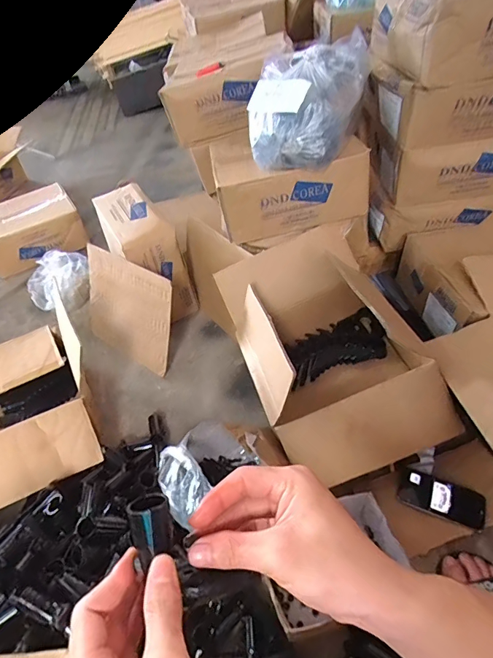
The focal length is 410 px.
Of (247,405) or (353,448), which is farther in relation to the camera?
(247,405)

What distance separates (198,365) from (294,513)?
790 millimetres

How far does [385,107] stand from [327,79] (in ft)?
0.57

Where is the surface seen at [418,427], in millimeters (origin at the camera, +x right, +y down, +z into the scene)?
(299, 172, 711)

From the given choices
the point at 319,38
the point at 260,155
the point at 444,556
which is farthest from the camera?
the point at 319,38

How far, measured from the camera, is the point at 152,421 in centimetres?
90.8

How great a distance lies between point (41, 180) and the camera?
2.05m

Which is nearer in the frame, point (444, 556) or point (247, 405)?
point (444, 556)

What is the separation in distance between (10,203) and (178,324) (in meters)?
0.86

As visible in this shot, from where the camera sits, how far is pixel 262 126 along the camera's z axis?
2.683 feet

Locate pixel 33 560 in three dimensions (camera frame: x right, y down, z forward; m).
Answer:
(-0.331, 0.360, 0.633)

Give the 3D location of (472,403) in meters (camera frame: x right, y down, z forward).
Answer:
(0.365, 0.120, 0.660)

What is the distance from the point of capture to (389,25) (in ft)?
2.79

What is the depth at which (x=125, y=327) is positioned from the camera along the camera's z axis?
1089mm

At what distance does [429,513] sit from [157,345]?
0.69m

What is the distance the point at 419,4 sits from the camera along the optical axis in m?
0.74

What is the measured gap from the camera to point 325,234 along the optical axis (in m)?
0.94

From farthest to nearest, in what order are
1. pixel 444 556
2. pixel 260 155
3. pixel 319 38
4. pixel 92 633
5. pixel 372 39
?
1. pixel 319 38
2. pixel 372 39
3. pixel 260 155
4. pixel 444 556
5. pixel 92 633

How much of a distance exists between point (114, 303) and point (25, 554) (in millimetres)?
612

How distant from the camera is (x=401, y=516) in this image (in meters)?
0.73

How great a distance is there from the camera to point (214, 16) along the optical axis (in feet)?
5.13

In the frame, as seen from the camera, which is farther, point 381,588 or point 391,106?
point 391,106

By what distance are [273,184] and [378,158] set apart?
0.35 meters
